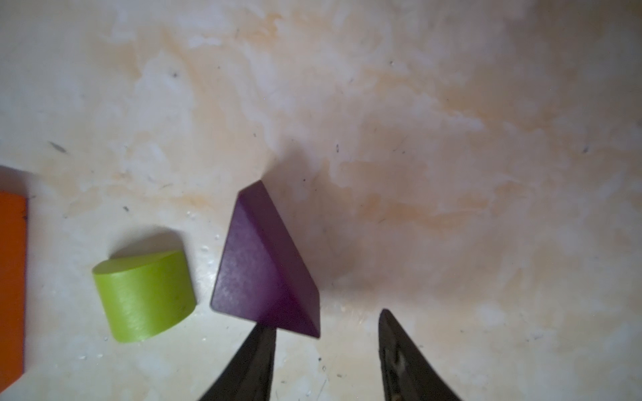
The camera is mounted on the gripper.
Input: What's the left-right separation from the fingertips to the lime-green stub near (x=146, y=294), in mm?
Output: Close to 73 millimeters to the left.
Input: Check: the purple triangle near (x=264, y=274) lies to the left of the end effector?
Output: Yes
